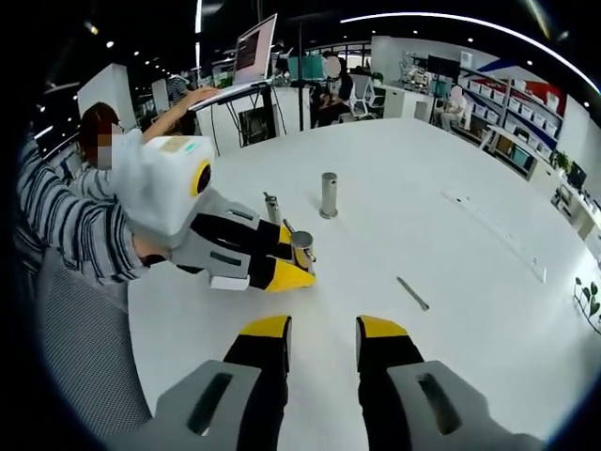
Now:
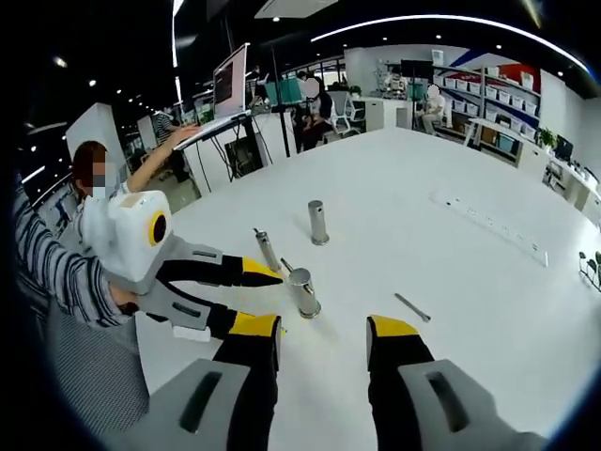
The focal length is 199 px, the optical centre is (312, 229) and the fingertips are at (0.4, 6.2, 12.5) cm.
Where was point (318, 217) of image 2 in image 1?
[330, 190]
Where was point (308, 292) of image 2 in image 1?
[308, 257]
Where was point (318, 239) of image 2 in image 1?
[327, 212]
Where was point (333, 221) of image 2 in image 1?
[344, 197]
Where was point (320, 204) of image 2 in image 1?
[334, 177]
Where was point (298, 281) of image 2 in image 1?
[298, 244]
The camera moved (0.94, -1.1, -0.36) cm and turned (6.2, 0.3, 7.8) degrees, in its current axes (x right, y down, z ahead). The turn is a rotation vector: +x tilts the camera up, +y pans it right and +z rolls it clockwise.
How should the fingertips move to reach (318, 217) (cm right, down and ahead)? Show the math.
In image 1: (330, 190)
Lens distortion: small
Corrected for the turn = (330, 190) rotated by (-6.2, -0.3, -7.8) degrees = (325, 210)
Shift in x = 325 − 318 = 7 px, too small to triangulate
Estimated depth ≈ 26.5 cm
Right of the camera = (x − centre x) × depth ÷ focal length = (318 − 312) × 26.5 ÷ 199 = 0.8 cm
Down from the camera = (y − centre y) × depth ÷ focal length = (217 − 229) × 26.5 ÷ 199 = -1.6 cm
From the fingertips = (right, down, depth) − fingertips = (0.8, -1.6, 26.5) − (0.4, 6.2, 12.5) = (0.4, -7.8, 14.0) cm
Would the fingertips close on that exact spot? no
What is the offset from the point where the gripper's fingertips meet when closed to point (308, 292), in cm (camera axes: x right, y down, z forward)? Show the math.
In image 1: (308, 257)
Lens distortion: small
Corrected for the turn = (308, 257) rotated by (-6.2, -0.3, -7.8) degrees = (312, 280)
Shift in y = 280 − 292 = -12 px
Pixels from centre = 280 − 229 = 51 px
Depth = (focal length × move down − pixels from centre × move ahead) ÷ shift = (199 × (-1.1) − 51 × (-0.36)) ÷ (-12) = (-218.9 − (-18.36)) ÷ (-12) = -200.54 ÷ (-12) = 16.7 cm
Right of the camera ≈ -0.3 cm
Down from the camera ≈ 5.5 cm
From the fingertips = (right, down, depth) − fingertips = (-0.3, 5.5, 16.7) − (0.4, 6.2, 12.5) = (-0.7, -0.7, 4.2) cm
Would the fingertips close on that exact spot? no
